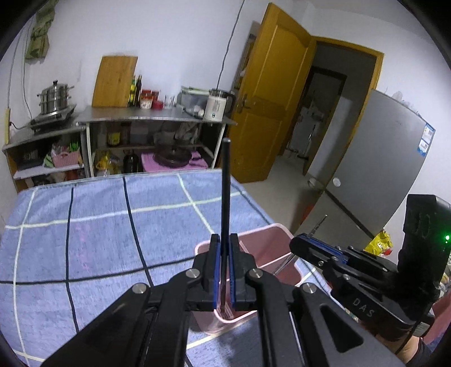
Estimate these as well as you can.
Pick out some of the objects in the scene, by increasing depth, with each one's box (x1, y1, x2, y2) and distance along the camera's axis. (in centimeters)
pink plastic basket: [193, 224, 302, 334]; 27.4 cm
wooden cutting board: [92, 56, 138, 107]; 90.2 cm
glass bottle: [134, 75, 142, 107]; 107.1 cm
glass bottle: [128, 75, 136, 107]; 111.1 cm
white electric kettle: [203, 89, 235, 122]; 116.7 cm
wooden door: [228, 3, 316, 183]; 118.1 cm
yellow plastic bag: [96, 150, 119, 177]; 119.3 cm
clear plastic container: [130, 122, 148, 145]; 124.7 cm
clear plastic container: [181, 86, 209, 118]; 125.6 cm
black frying pan: [153, 146, 192, 168]; 131.1 cm

